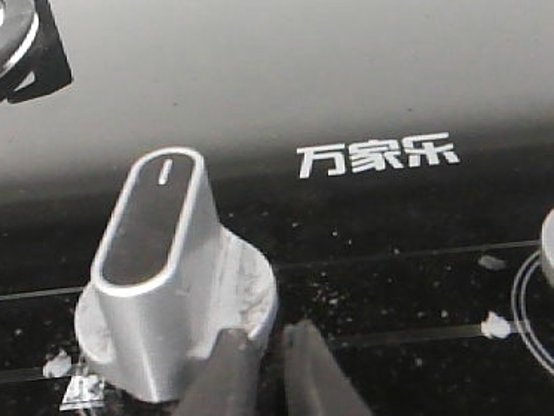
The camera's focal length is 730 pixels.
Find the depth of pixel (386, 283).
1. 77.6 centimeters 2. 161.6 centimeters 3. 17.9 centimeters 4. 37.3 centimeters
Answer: 3
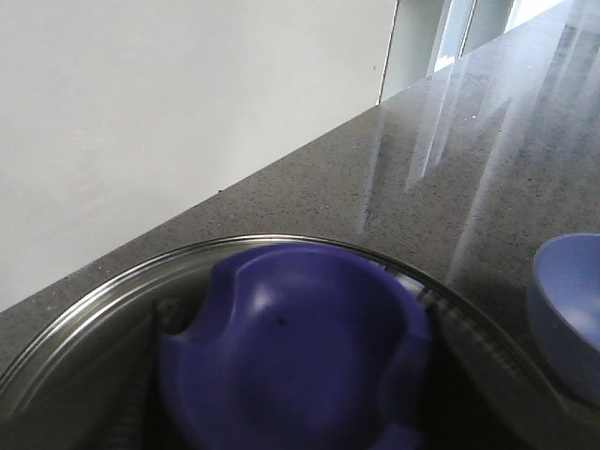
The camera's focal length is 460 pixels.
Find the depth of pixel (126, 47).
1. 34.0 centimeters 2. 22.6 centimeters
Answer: 1
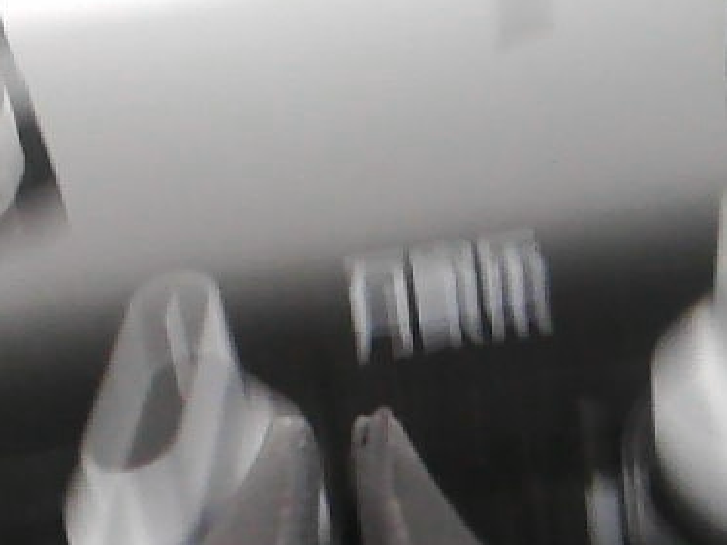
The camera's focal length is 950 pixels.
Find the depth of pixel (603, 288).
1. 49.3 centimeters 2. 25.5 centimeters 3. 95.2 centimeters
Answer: 2
